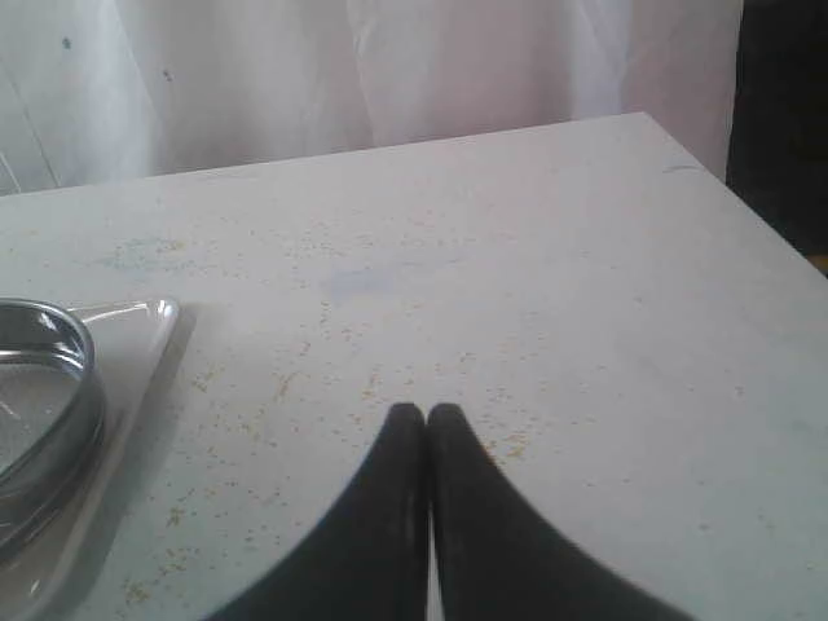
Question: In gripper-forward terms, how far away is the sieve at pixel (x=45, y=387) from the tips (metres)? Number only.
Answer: 0.256

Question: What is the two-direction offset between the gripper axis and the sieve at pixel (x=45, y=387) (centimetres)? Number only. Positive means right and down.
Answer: -22.7, 12.7

